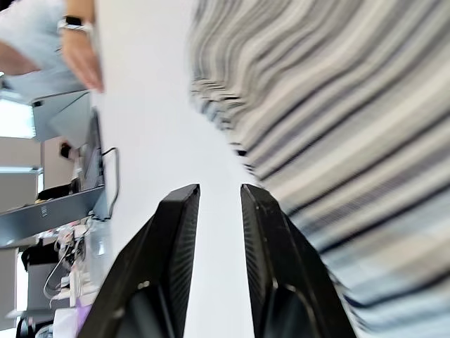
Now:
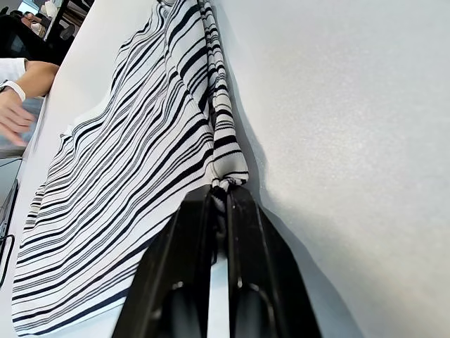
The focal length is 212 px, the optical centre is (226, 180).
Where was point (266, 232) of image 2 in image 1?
on the gripper
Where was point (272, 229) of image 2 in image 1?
on the gripper
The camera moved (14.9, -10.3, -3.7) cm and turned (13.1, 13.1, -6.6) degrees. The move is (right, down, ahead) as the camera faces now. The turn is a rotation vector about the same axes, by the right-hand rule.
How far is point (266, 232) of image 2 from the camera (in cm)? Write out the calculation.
In image 1: it moves with the camera, so can't triangulate
Estimated depth ≈ 6.6 cm
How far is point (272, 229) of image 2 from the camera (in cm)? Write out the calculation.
In image 1: it moves with the camera, so can't triangulate
Estimated depth ≈ 6.7 cm
